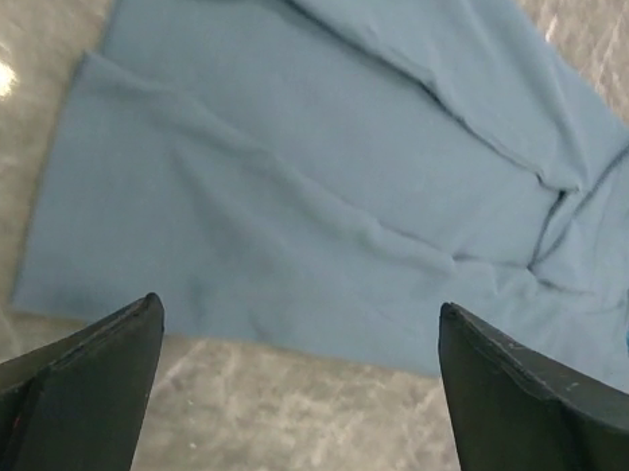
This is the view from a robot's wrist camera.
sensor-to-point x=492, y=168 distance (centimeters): 41.2
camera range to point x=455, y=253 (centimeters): 40.0
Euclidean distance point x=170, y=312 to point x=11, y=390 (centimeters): 18.8
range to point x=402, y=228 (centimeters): 36.3
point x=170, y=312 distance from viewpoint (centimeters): 26.7
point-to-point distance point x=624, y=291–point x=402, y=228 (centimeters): 37.2
